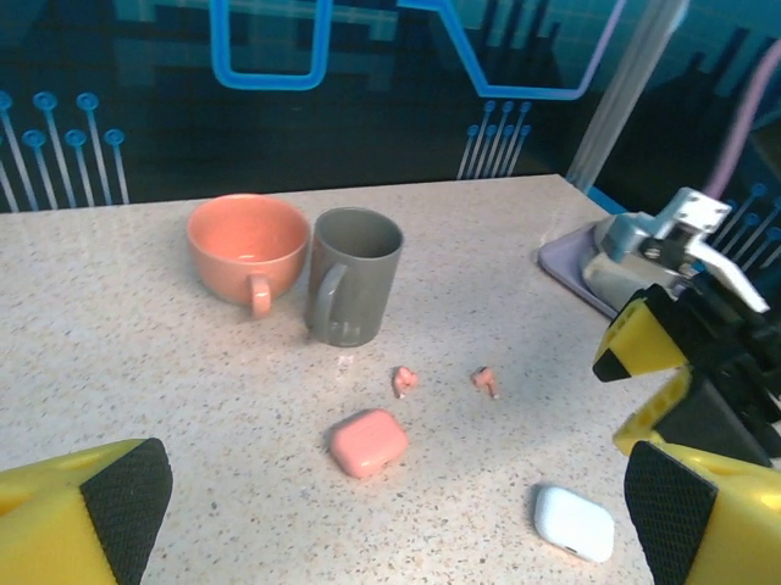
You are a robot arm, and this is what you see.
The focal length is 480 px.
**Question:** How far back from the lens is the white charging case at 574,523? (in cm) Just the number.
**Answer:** 35.5

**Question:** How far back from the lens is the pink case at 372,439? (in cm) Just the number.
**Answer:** 37.7

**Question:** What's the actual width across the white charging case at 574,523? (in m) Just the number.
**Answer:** 0.041

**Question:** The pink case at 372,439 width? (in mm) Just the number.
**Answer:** 57

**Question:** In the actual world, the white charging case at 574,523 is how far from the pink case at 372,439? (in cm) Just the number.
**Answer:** 16.4

